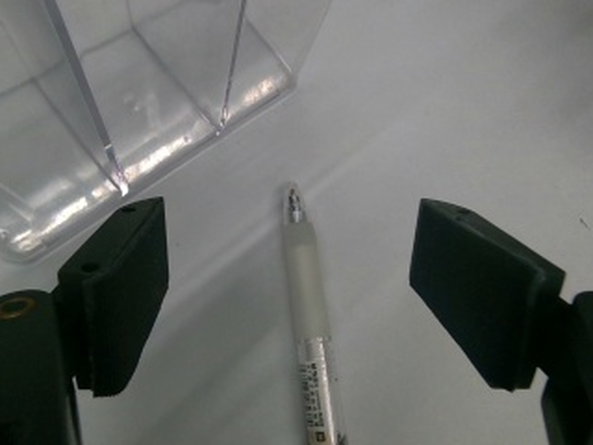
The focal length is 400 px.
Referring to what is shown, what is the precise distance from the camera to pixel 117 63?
8.0 cm

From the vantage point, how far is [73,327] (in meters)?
0.07

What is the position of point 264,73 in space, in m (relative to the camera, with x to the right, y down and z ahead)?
(-0.012, -0.052, 0.139)

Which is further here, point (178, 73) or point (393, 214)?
point (393, 214)

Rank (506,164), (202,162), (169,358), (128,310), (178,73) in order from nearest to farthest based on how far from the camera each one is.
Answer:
(128,310) → (178,73) → (169,358) → (202,162) → (506,164)

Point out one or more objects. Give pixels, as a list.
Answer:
- clear pen (308, 314)
- clear divided plastic box (104, 112)

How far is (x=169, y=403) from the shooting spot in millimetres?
123

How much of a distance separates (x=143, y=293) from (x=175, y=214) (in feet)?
0.20

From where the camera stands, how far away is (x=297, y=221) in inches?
5.60

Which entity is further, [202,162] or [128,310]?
[202,162]

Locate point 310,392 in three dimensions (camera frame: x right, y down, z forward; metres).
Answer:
(0.004, 0.054, 0.127)

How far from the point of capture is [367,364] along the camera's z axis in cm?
14.2

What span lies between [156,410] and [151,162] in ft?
0.26

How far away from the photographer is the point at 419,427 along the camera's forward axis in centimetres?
14.1

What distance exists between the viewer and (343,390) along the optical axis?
138 mm

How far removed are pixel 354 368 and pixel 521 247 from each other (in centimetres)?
7.8

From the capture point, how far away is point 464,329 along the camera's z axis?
90 millimetres

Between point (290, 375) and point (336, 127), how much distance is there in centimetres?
9.7
